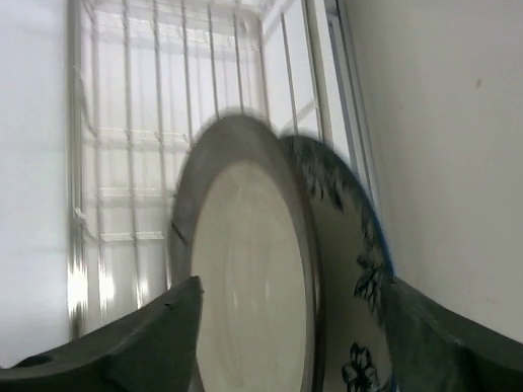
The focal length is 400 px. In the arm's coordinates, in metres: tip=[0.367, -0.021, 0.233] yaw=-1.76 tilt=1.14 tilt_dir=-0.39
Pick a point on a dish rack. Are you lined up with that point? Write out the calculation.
Dish rack: pixel (151, 132)
Where the gripper would land if it went straight down: (185, 309)
Error right in the image ≈ -0.044 m
Error up in the image ≈ 0.169 m
Image right, in the arm's axes = (cos(yaw), sin(yaw)) = (cos(-1.76), sin(-1.76)) = (-0.188, -0.982)
Image up, in the arm's axes = (-sin(yaw), cos(yaw)) = (0.982, -0.188)
Move = error right × image right + error up × image up = -0.044 × (-0.188, -0.982) + 0.169 × (0.982, -0.188) = (0.174, 0.011) m
Goal = tip + move = (0.367, -0.021) + (0.174, 0.011) = (0.541, -0.010) m
Length of the move = √(0.174² + 0.011²) = 0.174 m
Lined up (within 0.02 m)? 0.174 ≥ 0.02, so no
